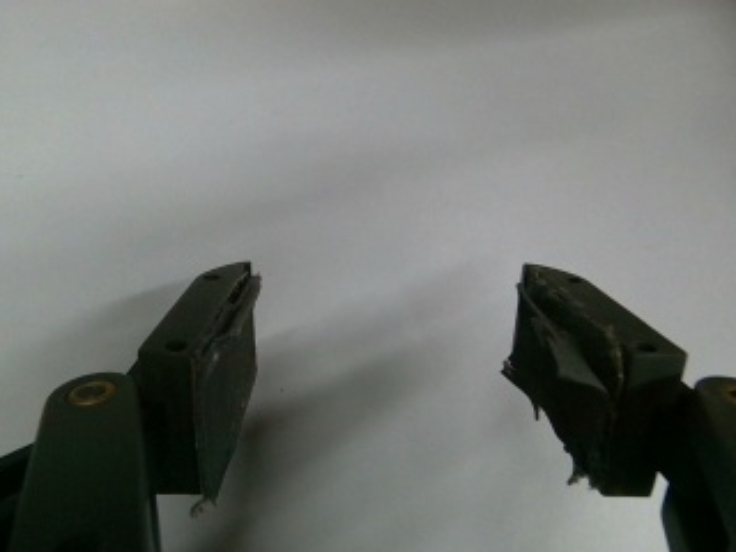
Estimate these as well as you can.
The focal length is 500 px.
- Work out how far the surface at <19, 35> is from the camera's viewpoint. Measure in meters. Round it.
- ~0.13 meters
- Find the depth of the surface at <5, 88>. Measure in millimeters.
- ~123 millimeters
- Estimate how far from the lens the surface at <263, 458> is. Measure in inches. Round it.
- ~4 inches
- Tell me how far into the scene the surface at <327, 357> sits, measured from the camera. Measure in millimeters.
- ~125 millimeters
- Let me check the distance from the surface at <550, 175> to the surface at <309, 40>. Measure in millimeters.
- ~93 millimeters
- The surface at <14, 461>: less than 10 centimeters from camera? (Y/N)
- Y
